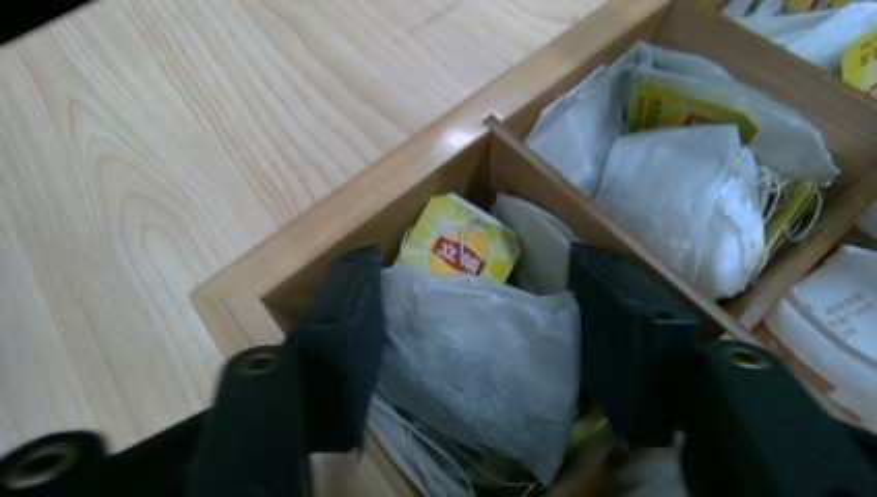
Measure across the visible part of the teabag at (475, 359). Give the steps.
Physical size ≈ 3.6 cm
Endpoints: (461, 441), (490, 282)
Size in pixels = sqrt((490 - 461)^2 + (441 - 282)^2) = 162 px
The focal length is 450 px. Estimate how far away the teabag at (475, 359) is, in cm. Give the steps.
Depth = focal length * physical size / size in pixels = 450 * 3.6 / 162 = 10.0 cm
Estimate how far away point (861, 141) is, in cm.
10.7
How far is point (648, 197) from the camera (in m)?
0.112
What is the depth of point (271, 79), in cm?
22.5
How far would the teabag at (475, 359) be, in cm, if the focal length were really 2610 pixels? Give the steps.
Depth = focal length * physical size / size in pixels = 2610 * 3.6 / 162 = 58.0 cm
